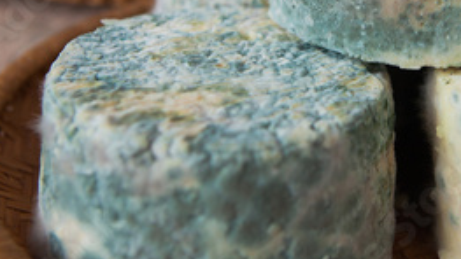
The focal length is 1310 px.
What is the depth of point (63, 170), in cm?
54.9
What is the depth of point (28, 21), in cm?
79.3
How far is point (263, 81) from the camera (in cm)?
56.9
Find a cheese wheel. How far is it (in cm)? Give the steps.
Pixel: (218, 170)
Endpoints: (42, 128), (393, 212)
Apparent size = sqrt((393 - 42)^2 + (212 - 128)^2) = 361 px
Actual size ≈ 15.1 cm
Distance from the camera = focal length * actual size / apparent size = 1310 * 15.1 / 361 = 54.8 cm
